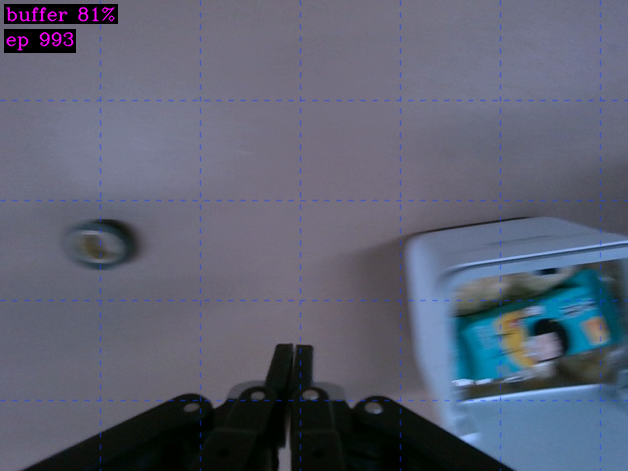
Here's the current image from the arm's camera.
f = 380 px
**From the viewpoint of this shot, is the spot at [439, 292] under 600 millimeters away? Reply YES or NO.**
YES

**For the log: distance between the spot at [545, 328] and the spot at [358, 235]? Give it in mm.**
Close to 171 millimeters.

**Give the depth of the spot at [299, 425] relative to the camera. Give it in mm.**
Its depth is about 100 millimeters.

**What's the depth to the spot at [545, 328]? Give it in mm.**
Close to 295 millimeters.

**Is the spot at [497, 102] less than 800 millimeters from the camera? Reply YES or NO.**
YES

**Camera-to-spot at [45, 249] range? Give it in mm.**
Roughly 373 millimeters.

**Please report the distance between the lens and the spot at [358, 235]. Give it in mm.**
364 millimeters, roughly.

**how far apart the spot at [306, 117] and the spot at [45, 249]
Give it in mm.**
My estimate is 288 millimeters.

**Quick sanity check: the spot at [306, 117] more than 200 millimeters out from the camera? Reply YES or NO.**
YES

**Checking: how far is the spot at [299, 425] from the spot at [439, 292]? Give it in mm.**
184 millimeters or so.

